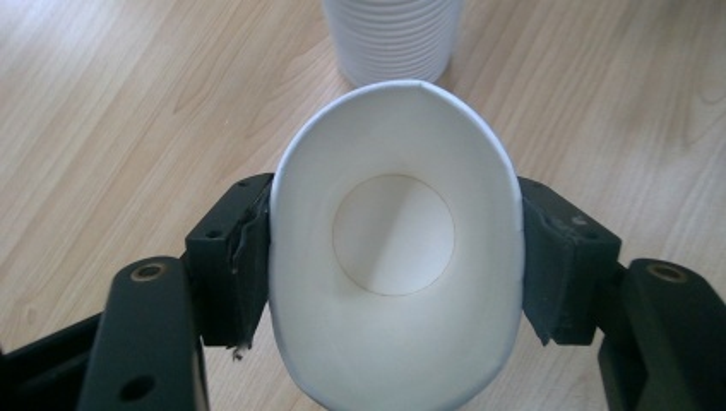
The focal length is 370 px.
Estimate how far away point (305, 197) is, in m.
0.102
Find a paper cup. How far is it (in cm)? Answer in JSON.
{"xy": [394, 257], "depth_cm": 12.2}
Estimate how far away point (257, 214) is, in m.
0.085
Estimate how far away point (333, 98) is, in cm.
23.5
